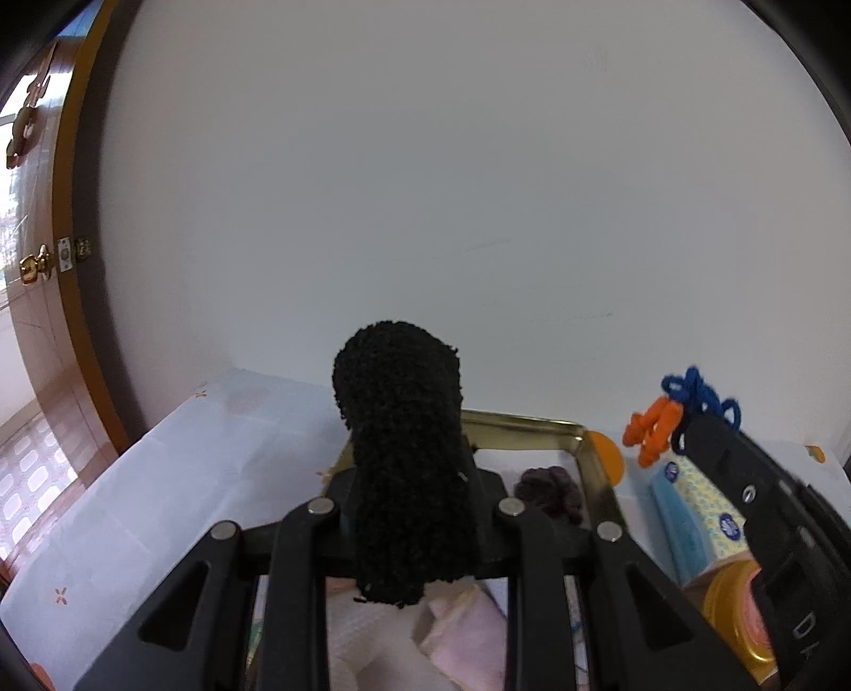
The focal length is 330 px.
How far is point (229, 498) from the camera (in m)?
0.208
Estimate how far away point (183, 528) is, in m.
0.172
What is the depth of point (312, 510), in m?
0.076
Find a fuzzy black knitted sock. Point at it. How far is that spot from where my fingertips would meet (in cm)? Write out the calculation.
Where the fingertips would meet: at (417, 449), depth ≈ 13.1 cm
Fuzzy black knitted sock: at (397, 380), depth ≈ 9.2 cm
Ahead = object depth - fingertip depth = 9.2 - 13.1 = -3.9 cm
Right of the fingertips ≈ -0.6 cm
Down from the fingertips ≈ -3.1 cm
Distance = √(ahead² + right² + down²) = √((-3.9)² + (-0.6)² + (-3.1)²) = 5.0 cm
